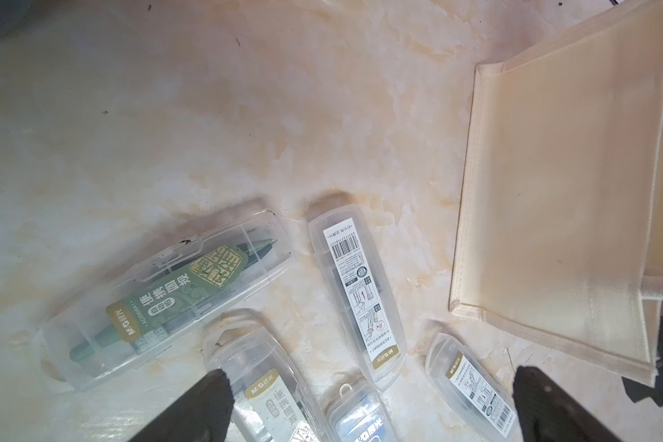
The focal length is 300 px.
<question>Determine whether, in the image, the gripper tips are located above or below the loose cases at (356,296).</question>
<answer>below</answer>
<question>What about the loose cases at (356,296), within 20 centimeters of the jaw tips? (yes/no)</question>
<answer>yes</answer>
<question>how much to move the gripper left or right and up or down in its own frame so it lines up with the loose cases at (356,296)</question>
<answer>left: 0.9 centimeters, down: 6.1 centimeters</answer>
